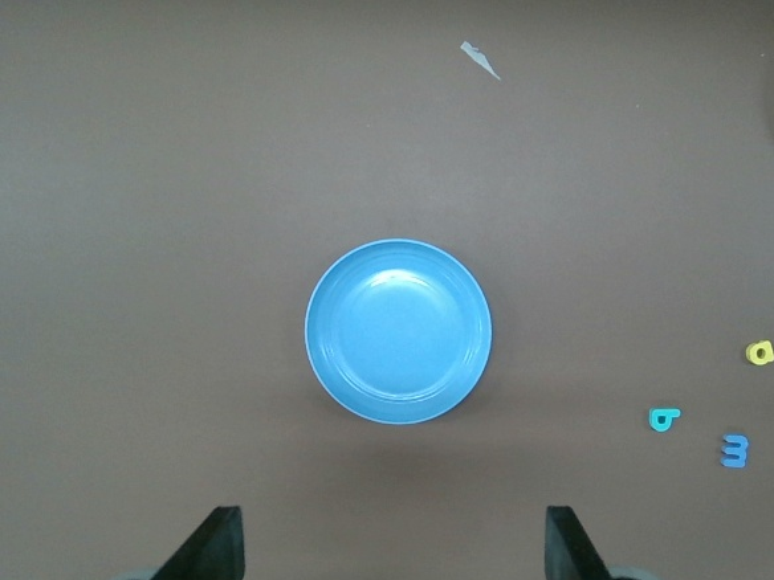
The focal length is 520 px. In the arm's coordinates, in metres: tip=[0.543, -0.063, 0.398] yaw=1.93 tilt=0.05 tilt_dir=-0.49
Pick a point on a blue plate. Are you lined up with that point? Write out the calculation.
Blue plate: at (398, 333)
Where the gripper would land: (432, 337)
Error right in the picture ≈ -0.037 m
Error up in the picture ≈ 0.005 m
Picture right, in the arm's axes = (cos(yaw), sin(yaw)) = (cos(1.93), sin(1.93)) = (-0.352, 0.936)
Picture up, in the arm's axes = (-sin(yaw), cos(yaw)) = (-0.936, -0.352)
Move = error right · picture right + error up · picture up = -0.037 · (-0.352, 0.936) + 0.005 · (-0.936, -0.352) = (0.008, -0.036) m
New position = tip + move = (0.543, -0.063) + (0.008, -0.036) = (0.551, -0.099) m
Length of the move = √(0.008² + (-0.036)²) = 0.037 m
Lined up (within 0.02 m)? 0.037 ≥ 0.02, so no
